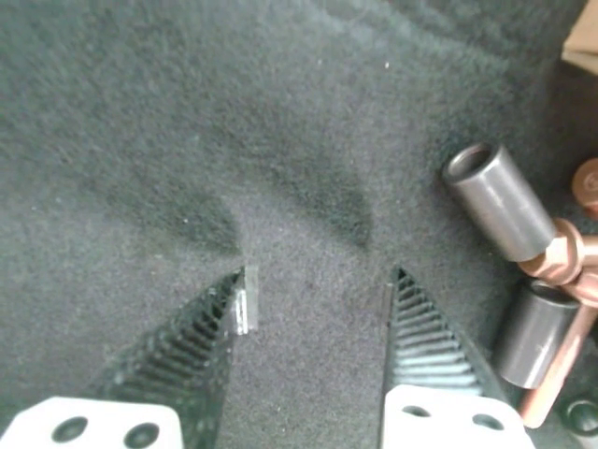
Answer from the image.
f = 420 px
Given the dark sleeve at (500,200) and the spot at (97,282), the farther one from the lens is the spot at (97,282).
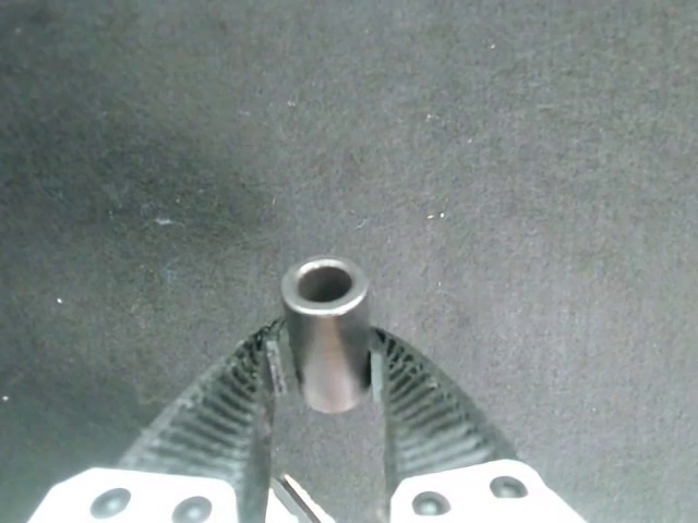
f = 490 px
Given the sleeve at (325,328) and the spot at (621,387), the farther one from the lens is the spot at (621,387).
